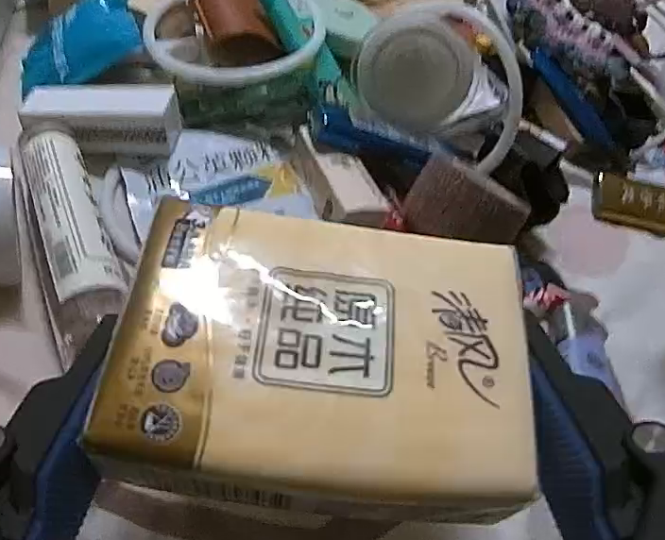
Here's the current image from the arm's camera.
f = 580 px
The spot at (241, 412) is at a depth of 87 mm.
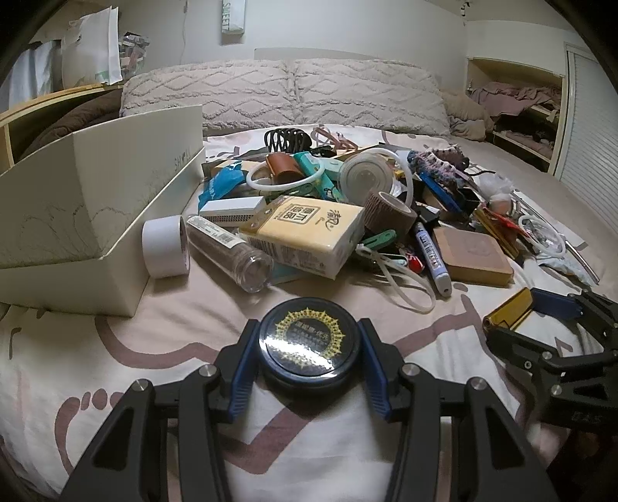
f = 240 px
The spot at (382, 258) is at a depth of 153 mm.
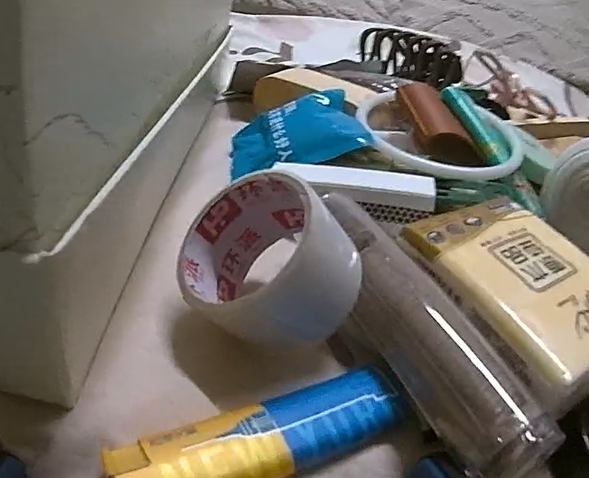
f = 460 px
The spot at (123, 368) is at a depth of 112 mm.
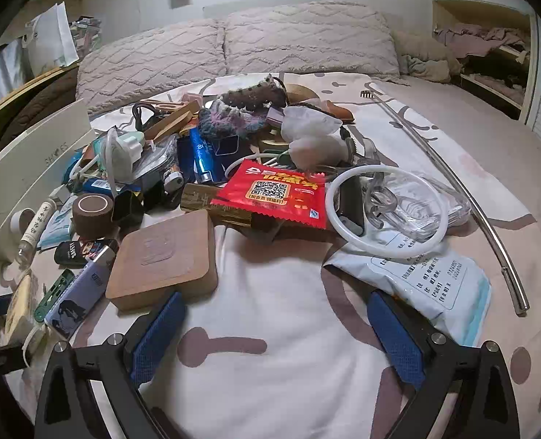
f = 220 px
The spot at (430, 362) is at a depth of 50 mm.
